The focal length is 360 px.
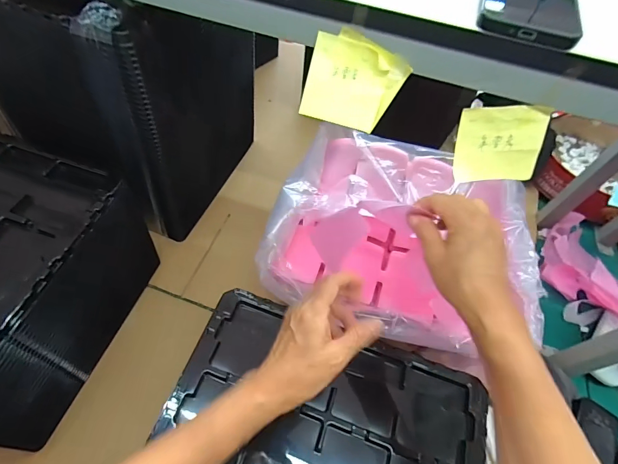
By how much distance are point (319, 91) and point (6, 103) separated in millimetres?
533

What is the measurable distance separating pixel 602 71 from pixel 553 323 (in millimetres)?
537

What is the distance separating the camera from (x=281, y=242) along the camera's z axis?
50.0 cm

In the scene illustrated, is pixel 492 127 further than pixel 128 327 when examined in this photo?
No

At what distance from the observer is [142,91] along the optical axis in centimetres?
43.7

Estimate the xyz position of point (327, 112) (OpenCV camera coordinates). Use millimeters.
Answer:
(18, -122, 373)

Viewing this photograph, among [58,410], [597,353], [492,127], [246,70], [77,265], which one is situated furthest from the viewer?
[246,70]

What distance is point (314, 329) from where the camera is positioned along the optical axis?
32.8cm

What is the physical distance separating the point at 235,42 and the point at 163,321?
0.513 meters

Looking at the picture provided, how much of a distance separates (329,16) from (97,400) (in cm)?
63.6

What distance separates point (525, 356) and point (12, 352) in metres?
0.504

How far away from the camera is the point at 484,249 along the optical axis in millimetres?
329

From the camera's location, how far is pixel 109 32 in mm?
374

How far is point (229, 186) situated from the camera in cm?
77.6

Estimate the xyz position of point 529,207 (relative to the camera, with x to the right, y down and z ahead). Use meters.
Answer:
(0.482, -0.053, 0.834)

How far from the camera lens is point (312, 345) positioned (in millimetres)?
324

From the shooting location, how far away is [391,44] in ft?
1.093

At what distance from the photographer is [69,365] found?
484mm

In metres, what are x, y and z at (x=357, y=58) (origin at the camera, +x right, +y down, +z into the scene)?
(0.045, -0.164, 0.349)

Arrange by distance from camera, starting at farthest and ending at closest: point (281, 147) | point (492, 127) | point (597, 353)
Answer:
point (281, 147) > point (597, 353) > point (492, 127)

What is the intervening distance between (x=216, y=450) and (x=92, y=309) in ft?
1.031

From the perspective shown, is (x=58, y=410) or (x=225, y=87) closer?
(x=58, y=410)

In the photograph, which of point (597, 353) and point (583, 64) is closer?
point (583, 64)
